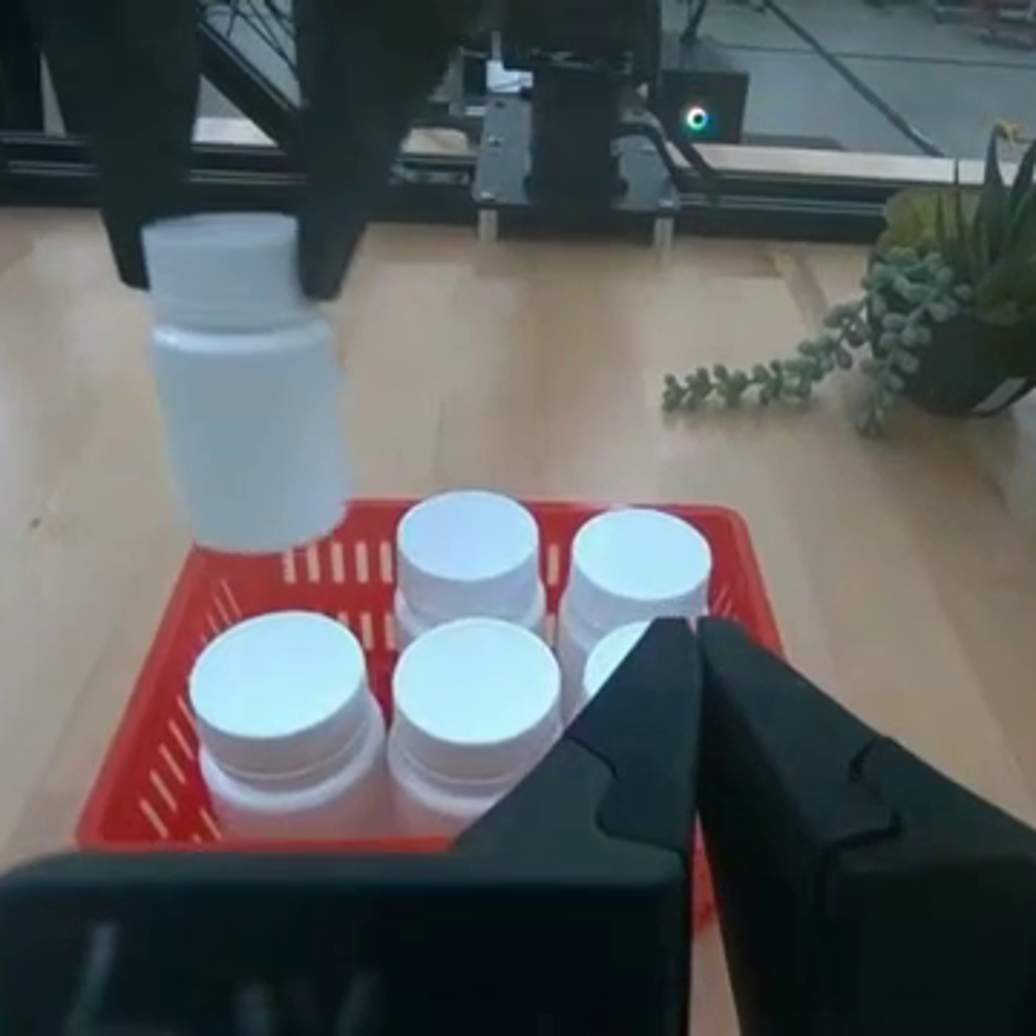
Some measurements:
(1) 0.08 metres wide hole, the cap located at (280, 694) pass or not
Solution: Yes
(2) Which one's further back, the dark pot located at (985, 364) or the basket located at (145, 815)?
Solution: I'd go with the dark pot.
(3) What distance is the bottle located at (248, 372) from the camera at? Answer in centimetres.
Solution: 20.4 centimetres, roughly.
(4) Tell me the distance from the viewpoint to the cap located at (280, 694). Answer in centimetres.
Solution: About 19.7 centimetres from the camera.
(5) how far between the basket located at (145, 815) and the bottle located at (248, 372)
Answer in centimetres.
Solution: Roughly 9.7 centimetres.
